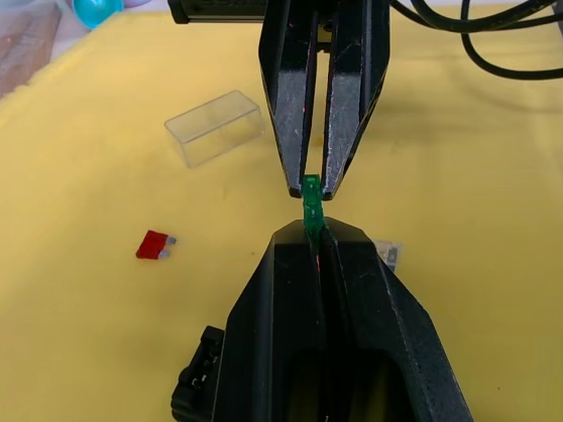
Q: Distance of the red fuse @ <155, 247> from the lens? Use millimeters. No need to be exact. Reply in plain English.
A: 229 mm or so.
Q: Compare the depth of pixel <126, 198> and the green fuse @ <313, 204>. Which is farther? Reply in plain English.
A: My answer is pixel <126, 198>.
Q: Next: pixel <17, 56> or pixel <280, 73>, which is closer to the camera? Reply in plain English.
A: Pixel <280, 73> is closer.
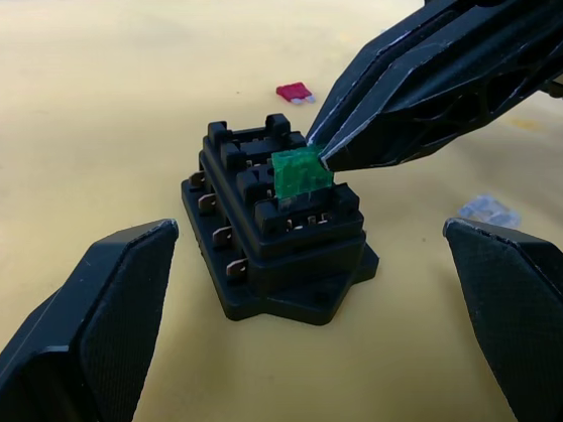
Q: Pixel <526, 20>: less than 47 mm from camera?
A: no
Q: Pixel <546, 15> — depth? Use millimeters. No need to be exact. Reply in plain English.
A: It's about 87 mm away.
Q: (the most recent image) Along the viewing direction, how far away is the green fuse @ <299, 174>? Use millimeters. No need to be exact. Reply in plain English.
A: Maybe 108 mm.
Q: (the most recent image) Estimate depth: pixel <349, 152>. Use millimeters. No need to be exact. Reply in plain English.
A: It's roughly 103 mm from the lens.
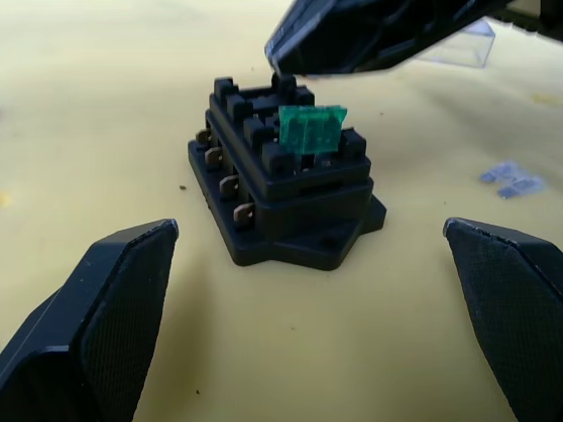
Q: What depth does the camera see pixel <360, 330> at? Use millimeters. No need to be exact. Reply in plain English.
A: I'd say 104 mm.
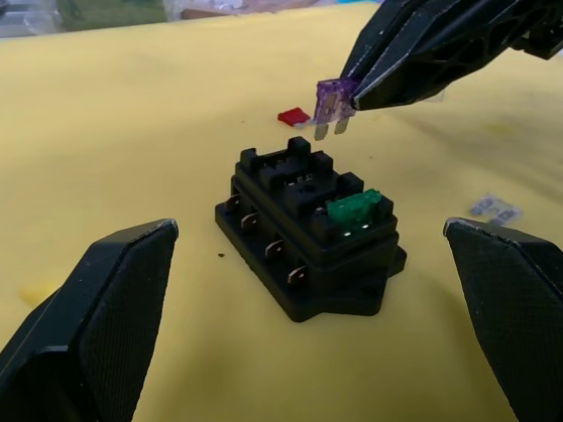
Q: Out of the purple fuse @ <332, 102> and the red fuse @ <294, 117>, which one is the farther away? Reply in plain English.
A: The red fuse is further away.
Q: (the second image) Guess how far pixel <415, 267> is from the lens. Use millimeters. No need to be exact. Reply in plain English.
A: I'd estimate 140 mm.
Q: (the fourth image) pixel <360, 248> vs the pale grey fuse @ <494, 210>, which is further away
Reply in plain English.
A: That would be the pale grey fuse @ <494, 210>.
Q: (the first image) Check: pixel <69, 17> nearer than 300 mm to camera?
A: no
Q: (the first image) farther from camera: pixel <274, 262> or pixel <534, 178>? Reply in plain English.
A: Pixel <534, 178> is farther.
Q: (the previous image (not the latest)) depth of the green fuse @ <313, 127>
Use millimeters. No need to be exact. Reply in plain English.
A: Close to 107 mm.
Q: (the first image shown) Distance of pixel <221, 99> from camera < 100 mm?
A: no
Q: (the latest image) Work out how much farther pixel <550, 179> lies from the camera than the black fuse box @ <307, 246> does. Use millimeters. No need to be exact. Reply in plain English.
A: My estimate is 86 mm.
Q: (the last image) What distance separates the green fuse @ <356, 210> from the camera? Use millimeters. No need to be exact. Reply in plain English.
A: The depth is 129 mm.
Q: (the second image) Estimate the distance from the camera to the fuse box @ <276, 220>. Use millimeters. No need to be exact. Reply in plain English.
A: I'd say 108 mm.
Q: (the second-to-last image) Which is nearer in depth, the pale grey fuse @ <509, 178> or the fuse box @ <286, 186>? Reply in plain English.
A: Closer: the fuse box
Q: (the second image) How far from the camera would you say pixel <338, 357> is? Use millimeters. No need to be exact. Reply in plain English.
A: About 113 mm.
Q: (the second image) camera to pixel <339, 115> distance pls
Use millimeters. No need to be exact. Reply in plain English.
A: About 106 mm from the camera.
